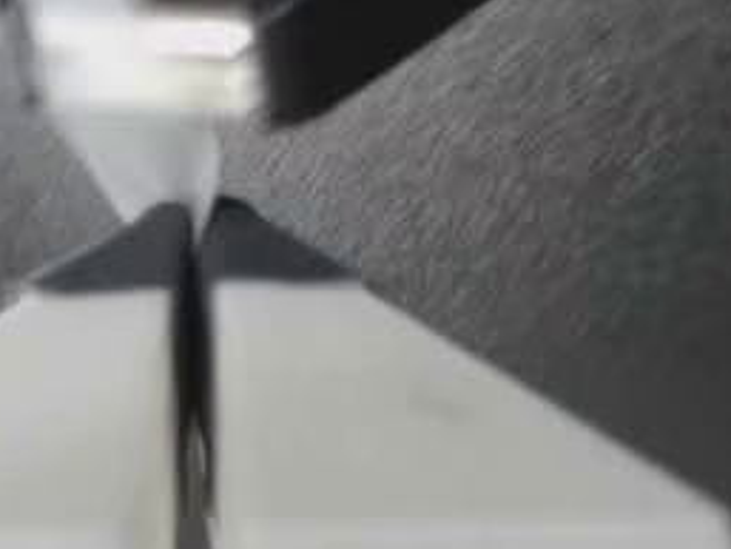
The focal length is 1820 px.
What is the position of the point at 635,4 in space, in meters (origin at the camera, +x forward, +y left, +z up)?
(0.196, -0.028, 0.029)

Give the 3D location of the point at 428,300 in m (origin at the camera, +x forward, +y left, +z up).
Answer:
(0.236, -0.008, -0.003)

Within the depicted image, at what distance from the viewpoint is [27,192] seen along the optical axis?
0.917ft

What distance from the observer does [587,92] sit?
0.205 metres

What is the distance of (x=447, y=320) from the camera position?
9.25 inches

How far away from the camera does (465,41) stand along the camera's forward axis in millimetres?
213

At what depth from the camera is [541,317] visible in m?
0.225

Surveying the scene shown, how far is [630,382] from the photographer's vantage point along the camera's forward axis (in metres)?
0.222

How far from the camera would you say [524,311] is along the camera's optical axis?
0.227 metres

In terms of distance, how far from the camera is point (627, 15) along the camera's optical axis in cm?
19.7

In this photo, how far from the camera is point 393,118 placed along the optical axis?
226 mm

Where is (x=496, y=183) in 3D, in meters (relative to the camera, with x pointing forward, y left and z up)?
(0.220, -0.016, 0.011)
